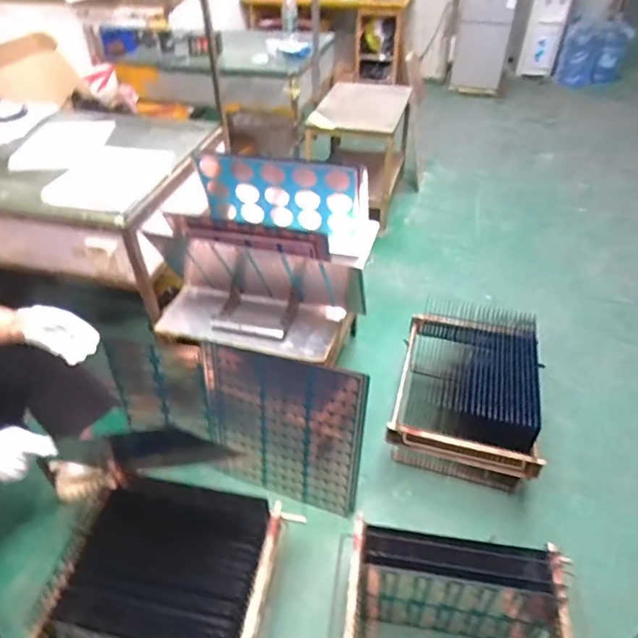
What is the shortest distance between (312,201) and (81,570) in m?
1.036

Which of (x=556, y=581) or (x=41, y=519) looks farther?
(x=41, y=519)

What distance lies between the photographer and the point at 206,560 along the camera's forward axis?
108.7 cm

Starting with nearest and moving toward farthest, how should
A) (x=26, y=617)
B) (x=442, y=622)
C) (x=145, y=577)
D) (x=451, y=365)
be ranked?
(x=145, y=577) → (x=442, y=622) → (x=26, y=617) → (x=451, y=365)

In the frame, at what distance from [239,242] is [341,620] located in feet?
2.949

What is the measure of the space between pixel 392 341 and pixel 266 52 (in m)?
1.473

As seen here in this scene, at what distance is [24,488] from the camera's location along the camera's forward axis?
1458 mm

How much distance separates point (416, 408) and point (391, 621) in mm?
540

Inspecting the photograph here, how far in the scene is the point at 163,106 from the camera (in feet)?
8.005

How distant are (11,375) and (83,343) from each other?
0.320 metres

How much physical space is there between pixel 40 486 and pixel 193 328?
2.380 feet

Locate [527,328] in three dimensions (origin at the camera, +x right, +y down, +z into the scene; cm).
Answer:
(69.7, 3.2, 170.3)

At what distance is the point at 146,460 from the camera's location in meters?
1.286

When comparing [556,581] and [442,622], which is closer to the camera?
[556,581]

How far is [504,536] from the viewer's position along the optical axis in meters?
1.491

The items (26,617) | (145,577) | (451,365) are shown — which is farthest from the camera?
(451,365)

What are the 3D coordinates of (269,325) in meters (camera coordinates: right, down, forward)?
(-0.129, 0.017, 1.297)

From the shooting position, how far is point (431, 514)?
5.005 ft

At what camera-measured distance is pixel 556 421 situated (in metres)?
1.749

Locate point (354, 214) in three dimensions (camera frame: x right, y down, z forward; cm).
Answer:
(10.2, -30.1, 144.0)

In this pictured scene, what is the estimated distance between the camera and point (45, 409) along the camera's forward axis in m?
1.239

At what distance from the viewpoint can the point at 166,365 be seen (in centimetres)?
147.2

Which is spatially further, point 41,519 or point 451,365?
point 451,365
